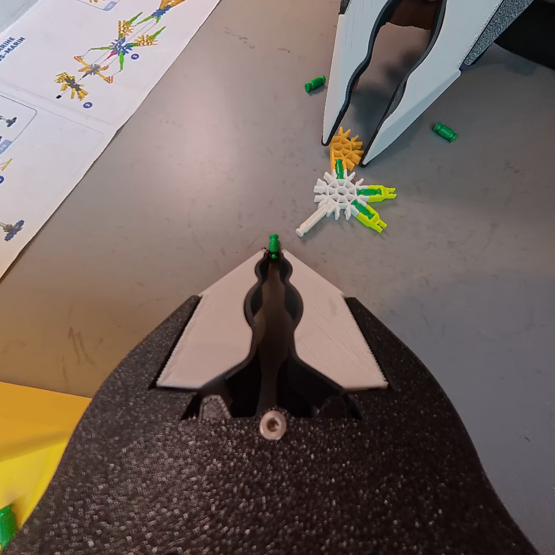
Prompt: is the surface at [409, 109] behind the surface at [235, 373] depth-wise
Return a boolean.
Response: true

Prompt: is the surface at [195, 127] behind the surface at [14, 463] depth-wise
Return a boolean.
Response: true

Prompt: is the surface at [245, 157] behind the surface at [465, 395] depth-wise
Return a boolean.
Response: true

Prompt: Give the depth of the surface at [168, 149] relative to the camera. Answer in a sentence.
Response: The depth is 17.7 cm.

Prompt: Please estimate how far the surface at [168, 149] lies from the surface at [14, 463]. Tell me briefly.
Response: Around 20.8 cm, point to point.

